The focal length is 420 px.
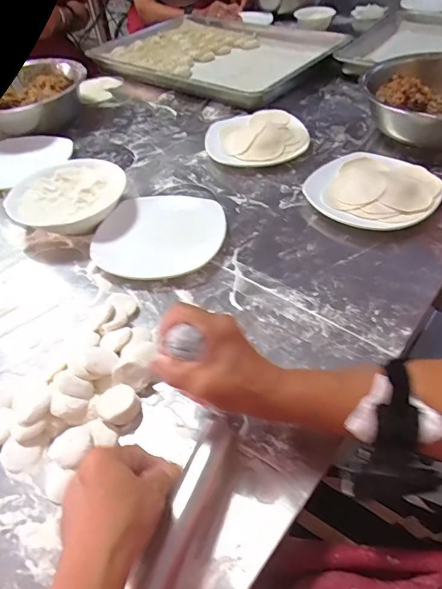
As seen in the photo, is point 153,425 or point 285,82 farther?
point 285,82

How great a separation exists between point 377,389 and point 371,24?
1243 millimetres

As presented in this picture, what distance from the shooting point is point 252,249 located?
574mm

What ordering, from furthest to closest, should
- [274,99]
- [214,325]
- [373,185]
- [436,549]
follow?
[274,99] → [373,185] → [436,549] → [214,325]

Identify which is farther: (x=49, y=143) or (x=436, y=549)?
(x=49, y=143)

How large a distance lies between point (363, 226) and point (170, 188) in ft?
1.04

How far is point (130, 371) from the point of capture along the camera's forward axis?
1.380 ft

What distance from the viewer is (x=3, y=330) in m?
0.51

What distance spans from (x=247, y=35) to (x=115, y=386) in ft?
3.45

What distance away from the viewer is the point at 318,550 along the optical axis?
401mm

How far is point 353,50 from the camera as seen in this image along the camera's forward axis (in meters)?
0.95

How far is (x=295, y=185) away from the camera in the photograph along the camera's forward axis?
2.209 feet

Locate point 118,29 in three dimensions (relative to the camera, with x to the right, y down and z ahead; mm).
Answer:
(-376, -969, 1522)

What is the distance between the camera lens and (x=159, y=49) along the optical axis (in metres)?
1.12

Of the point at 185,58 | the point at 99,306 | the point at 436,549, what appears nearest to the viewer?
the point at 436,549

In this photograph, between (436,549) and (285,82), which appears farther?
(285,82)

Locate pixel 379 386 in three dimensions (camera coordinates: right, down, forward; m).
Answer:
(0.122, 0.071, 0.322)

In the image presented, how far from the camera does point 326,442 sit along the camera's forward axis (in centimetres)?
38.0

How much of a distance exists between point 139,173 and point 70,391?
446mm

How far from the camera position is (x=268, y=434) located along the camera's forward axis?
15.51 inches

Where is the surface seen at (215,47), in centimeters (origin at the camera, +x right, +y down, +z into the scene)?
(-1.5, -65.2, 109.7)

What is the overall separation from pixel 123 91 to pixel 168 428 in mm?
931

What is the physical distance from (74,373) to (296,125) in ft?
1.89
